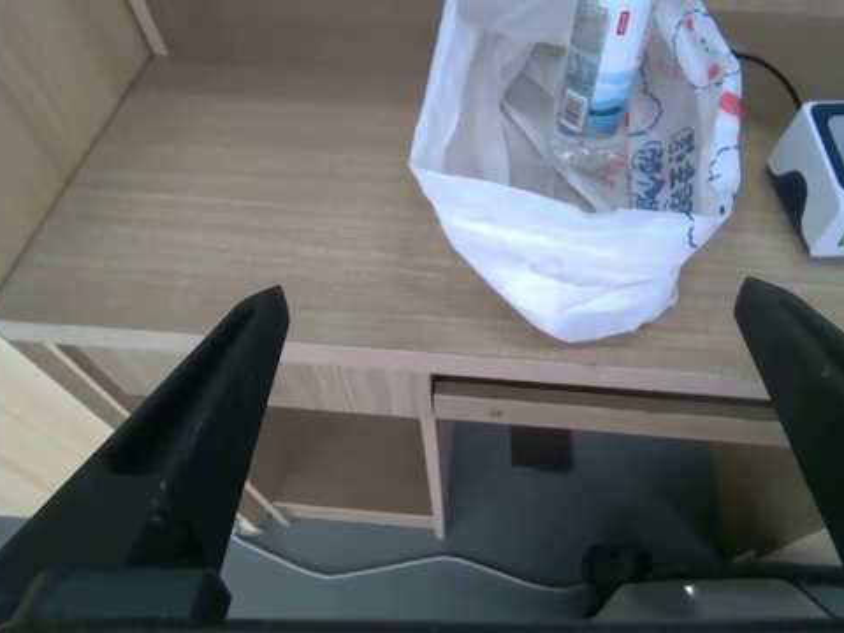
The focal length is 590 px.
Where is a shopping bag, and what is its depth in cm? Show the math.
Position in the image: (570, 264)
Edges: (412, 171), (741, 171)
Apparent span = 741 - 412 = 329 px
Real span ≈ 22.2 cm
Depth = focal length × real span / apparent span = 590 × 22.2 / 329 = 39.8 cm
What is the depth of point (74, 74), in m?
0.479
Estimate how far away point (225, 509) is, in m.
0.097
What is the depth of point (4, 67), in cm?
41.4
